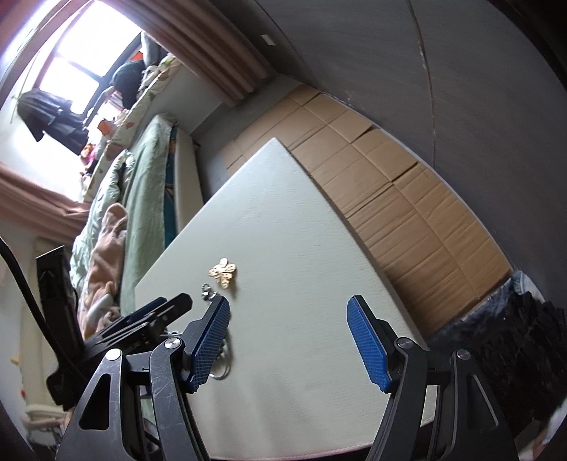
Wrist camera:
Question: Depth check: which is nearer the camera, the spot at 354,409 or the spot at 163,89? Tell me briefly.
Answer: The spot at 354,409 is closer.

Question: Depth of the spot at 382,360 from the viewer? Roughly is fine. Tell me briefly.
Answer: Somewhere near 7 centimetres.

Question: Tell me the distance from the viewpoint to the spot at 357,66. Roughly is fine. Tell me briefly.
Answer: 49 centimetres from the camera.

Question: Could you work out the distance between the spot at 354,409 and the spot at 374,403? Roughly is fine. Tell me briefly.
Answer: ~2 centimetres

